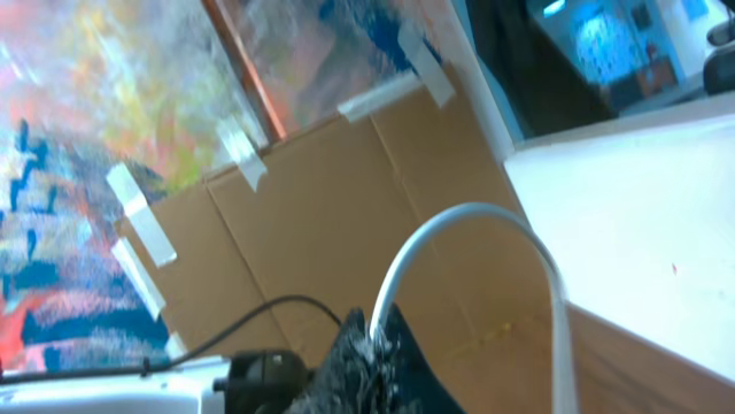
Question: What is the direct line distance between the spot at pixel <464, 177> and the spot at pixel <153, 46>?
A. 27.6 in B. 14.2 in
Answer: A

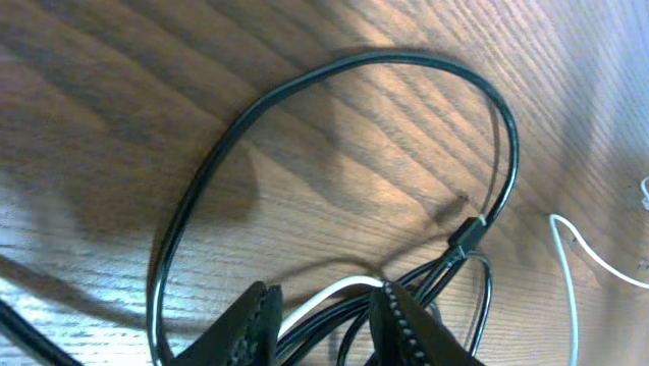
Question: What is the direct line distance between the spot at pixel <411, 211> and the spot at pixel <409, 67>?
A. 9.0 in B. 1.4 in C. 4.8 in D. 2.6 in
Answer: D

